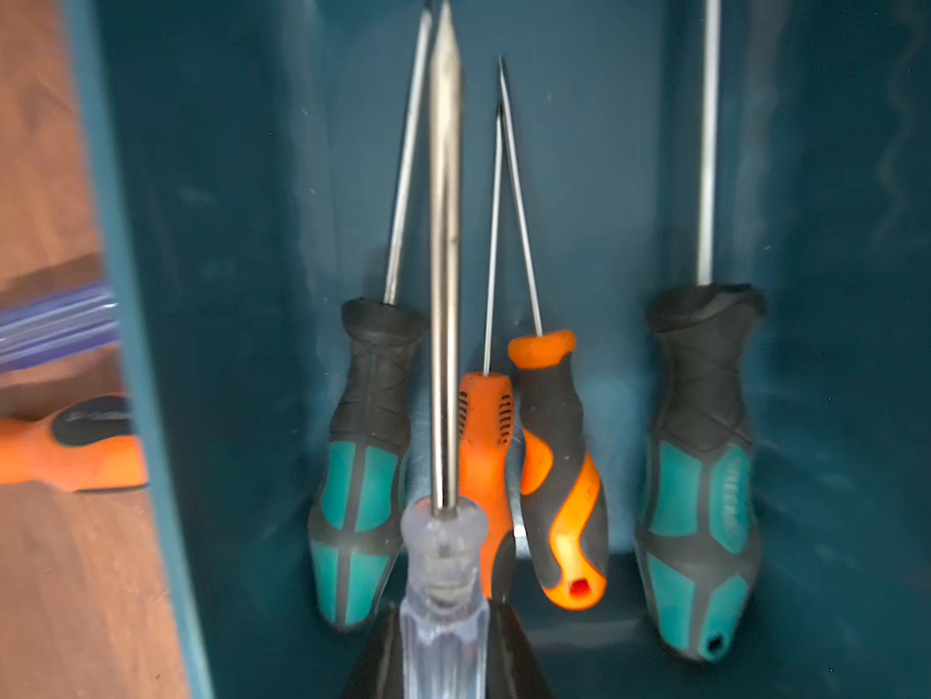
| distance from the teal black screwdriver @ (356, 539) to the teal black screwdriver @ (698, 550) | 97mm |
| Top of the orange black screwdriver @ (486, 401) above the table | 17mm |
